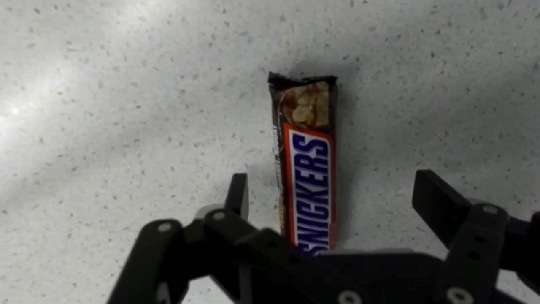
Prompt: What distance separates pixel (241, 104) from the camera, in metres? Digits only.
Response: 0.165

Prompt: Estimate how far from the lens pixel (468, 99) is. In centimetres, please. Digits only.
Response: 17.0

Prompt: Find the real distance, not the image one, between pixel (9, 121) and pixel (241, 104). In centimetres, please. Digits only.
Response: 12.3

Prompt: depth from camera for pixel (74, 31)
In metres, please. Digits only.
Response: 0.150

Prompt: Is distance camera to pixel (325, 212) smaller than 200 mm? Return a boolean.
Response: true

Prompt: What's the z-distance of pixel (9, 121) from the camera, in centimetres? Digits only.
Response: 16.2

